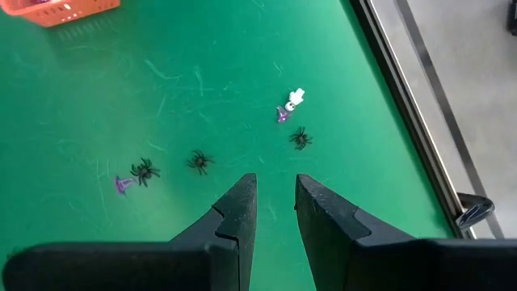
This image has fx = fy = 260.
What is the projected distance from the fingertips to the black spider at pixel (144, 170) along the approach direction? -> About 19.3 cm along the axis.
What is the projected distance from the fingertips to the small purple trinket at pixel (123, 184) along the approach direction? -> About 18.1 cm along the axis.
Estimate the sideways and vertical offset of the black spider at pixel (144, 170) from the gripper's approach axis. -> It's 14.9 cm left and 8.8 cm down.
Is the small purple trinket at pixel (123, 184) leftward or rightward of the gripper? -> I'd say left.
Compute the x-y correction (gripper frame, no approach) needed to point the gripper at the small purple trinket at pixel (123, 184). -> Shift 17.2 cm left and 10.1 cm down.
